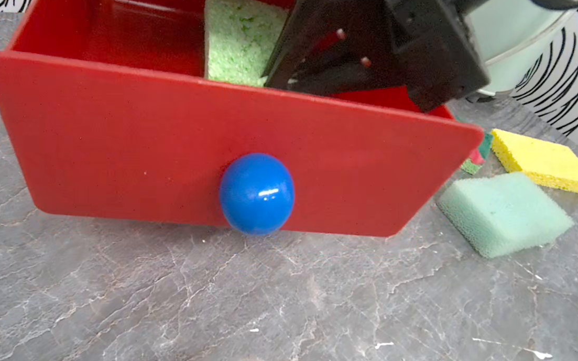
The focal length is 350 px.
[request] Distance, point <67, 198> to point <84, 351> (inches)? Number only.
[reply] 3.7
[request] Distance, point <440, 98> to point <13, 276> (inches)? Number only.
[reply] 9.6
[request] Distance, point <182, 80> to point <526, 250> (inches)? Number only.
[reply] 15.3
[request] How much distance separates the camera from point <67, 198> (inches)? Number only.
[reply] 5.1
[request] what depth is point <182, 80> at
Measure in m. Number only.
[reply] 0.110
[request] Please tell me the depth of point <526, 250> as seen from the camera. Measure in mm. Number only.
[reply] 380
